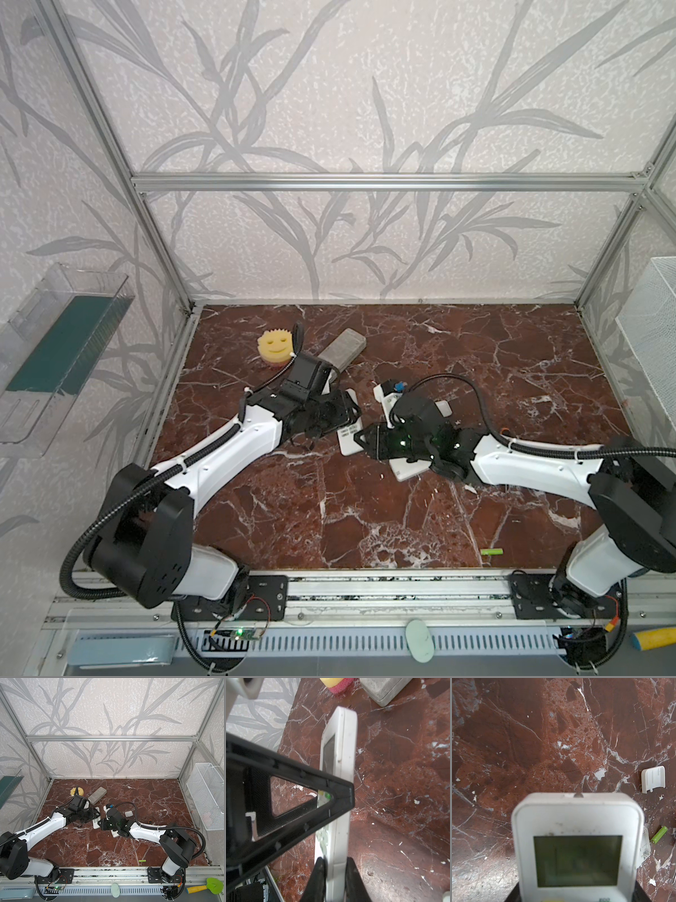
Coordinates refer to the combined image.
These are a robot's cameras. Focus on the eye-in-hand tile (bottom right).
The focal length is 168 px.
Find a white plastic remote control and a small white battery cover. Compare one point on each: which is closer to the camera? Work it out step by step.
White plastic remote control: at (577, 826), depth ≈ 6.8 cm
Small white battery cover: at (653, 779), depth ≈ 28.6 cm
Depths: 6.8 < 28.6
Closer: white plastic remote control
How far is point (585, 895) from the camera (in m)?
0.077
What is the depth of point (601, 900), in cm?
7.8
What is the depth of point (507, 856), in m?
0.177
